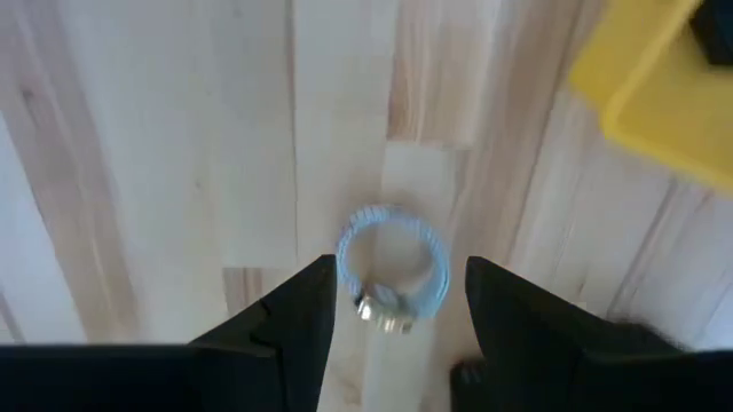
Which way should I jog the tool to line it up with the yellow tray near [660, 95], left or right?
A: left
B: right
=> B
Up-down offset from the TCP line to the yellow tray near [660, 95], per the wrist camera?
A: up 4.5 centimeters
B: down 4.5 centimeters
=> A
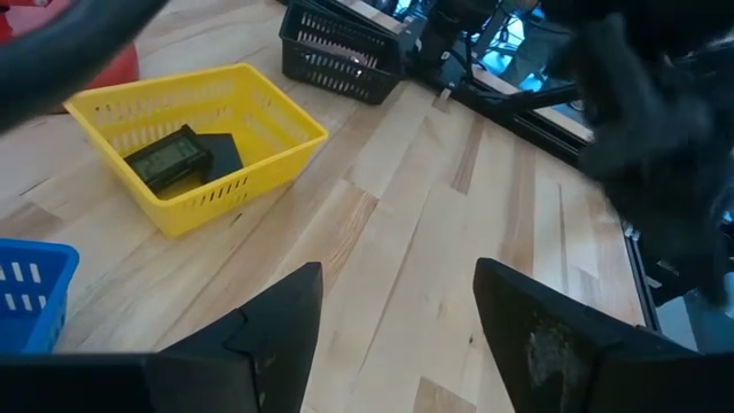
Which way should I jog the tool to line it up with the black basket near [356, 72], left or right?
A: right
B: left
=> B
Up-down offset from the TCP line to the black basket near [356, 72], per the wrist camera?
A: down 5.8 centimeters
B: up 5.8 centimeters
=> B
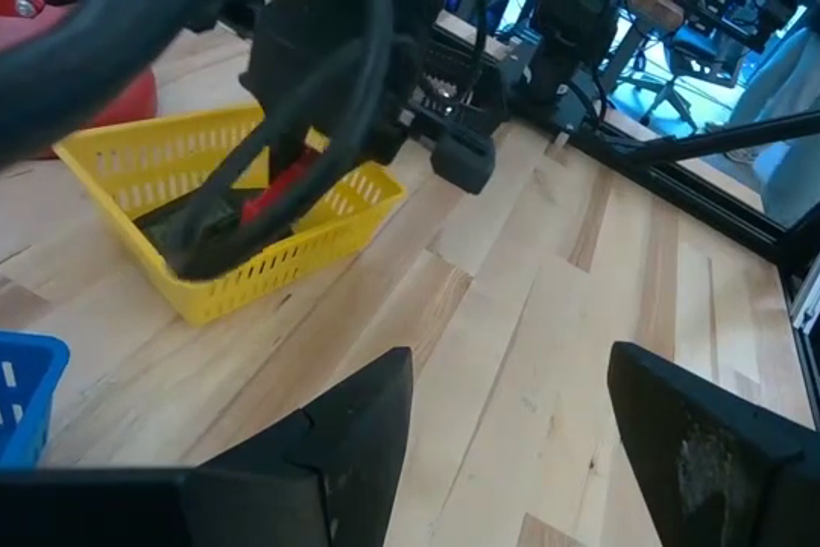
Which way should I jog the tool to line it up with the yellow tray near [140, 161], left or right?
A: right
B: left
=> B
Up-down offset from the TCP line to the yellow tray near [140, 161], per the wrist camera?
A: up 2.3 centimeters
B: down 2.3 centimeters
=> A
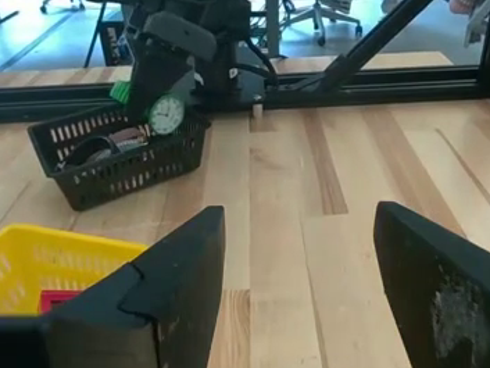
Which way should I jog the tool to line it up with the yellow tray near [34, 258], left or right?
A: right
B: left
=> B
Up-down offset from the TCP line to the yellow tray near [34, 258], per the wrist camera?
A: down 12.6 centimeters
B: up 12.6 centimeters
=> A
